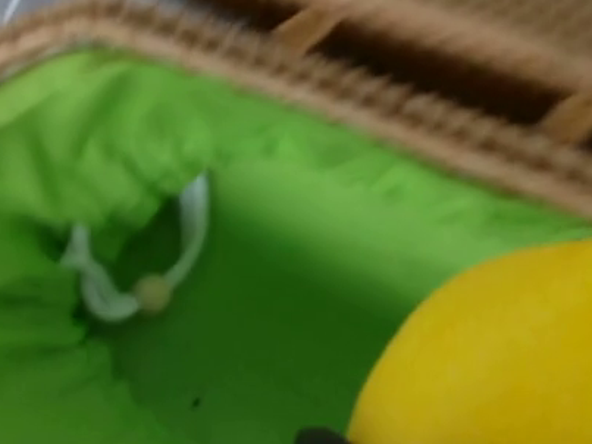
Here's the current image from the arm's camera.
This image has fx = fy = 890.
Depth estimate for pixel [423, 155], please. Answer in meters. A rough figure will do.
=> about 0.21m
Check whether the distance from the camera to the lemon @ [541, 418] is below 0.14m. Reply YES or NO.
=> YES
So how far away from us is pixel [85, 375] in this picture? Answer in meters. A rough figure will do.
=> about 0.30m
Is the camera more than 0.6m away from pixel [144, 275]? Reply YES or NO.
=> NO
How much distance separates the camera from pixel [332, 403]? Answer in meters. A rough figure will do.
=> about 0.32m
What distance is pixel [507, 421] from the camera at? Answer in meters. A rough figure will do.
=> about 0.09m
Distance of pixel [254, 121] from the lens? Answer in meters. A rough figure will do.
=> about 0.27m
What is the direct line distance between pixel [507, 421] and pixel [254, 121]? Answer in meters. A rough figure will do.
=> about 0.18m
